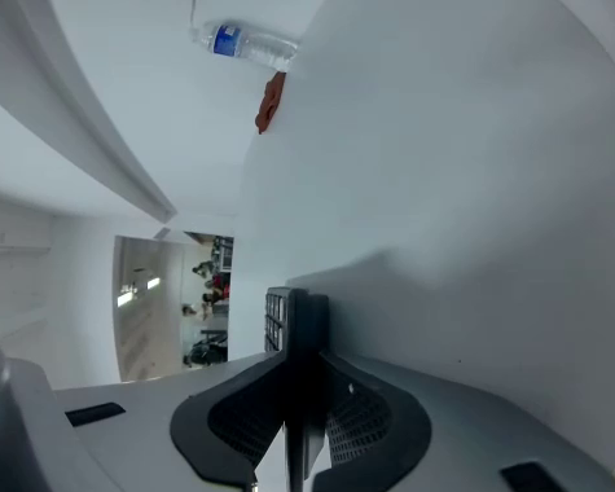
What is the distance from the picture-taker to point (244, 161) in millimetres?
831

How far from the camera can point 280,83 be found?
366 mm

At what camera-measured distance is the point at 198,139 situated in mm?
654

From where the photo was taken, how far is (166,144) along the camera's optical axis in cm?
65.7

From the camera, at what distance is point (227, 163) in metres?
0.852

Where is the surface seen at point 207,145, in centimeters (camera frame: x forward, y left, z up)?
(70.2, 40.4, 41.7)

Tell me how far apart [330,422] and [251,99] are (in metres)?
0.679

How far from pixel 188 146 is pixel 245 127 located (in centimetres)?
29.7

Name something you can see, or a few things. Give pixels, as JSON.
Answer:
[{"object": "calculator", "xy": [291, 317]}]

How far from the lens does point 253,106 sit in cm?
51.4

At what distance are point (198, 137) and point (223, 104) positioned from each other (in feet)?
0.754

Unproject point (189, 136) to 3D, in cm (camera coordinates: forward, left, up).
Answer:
(63.1, 44.8, 42.8)

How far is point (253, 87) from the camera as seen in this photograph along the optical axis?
0.436 meters

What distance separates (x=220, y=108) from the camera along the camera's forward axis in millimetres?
506
